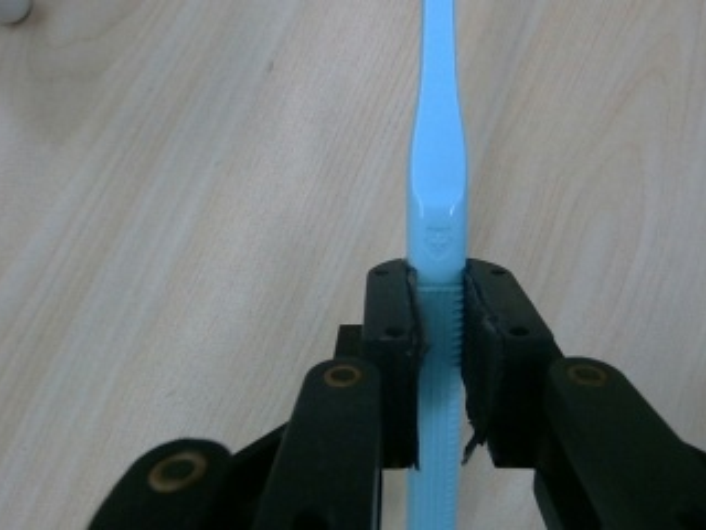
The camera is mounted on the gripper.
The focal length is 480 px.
The depth of the spot at (x=418, y=162) is 9.5 centimetres.
In this image, the depth of the spot at (x=338, y=144) is roughly 16.2 centimetres.
Measured in 3D, the distance from the spot at (x=422, y=493) to the spot at (x=418, y=162) is 7.3 centimetres.
Of the spot at (x=433, y=336) and the spot at (x=559, y=327), the lower depth value goes to the spot at (x=433, y=336).
The distance from the spot at (x=204, y=29) to the spot at (x=559, y=327) is 15.6 centimetres.
The distance from the camera to the spot at (x=422, y=493) is 10.6 centimetres.
Seen from the camera, the spot at (x=204, y=29) lies at a depth of 16.8 centimetres.
